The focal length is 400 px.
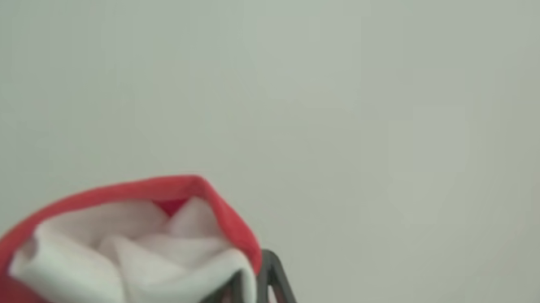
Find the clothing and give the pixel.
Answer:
(126,278)

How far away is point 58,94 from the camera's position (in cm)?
42.5

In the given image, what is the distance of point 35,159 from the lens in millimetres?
419

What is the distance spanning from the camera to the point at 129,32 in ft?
1.468

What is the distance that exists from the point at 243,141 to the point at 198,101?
0.064m

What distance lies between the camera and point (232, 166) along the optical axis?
0.440 m

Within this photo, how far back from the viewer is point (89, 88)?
43.5cm

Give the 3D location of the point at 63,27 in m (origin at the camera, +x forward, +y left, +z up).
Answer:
(0.422, 0.208, 0.124)

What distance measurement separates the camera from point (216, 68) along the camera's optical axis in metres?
0.447

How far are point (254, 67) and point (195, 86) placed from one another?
66mm

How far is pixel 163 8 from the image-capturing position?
0.455 m

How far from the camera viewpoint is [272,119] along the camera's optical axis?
1.466 feet

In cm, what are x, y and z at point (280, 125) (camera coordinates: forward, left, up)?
(44.7, -1.0, 2.7)

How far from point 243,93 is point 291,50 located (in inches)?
2.65

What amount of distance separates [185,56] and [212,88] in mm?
44
